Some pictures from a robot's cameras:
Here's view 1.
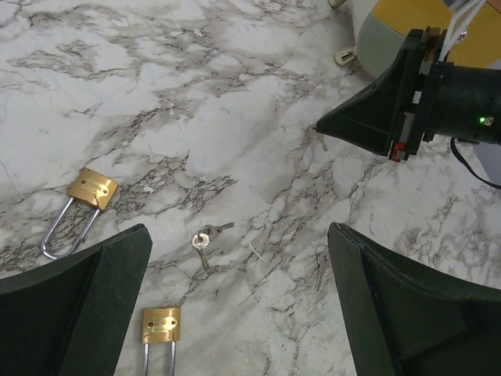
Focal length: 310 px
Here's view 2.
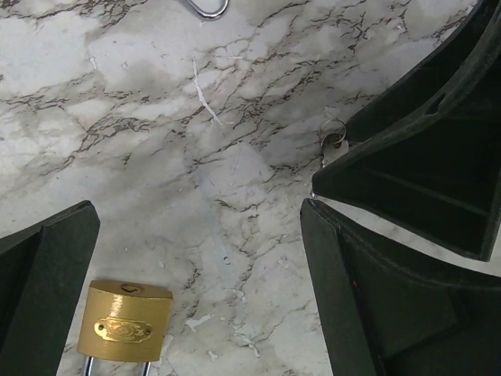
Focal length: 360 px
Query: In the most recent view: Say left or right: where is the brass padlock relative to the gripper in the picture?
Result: left
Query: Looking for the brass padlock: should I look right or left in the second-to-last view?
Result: left
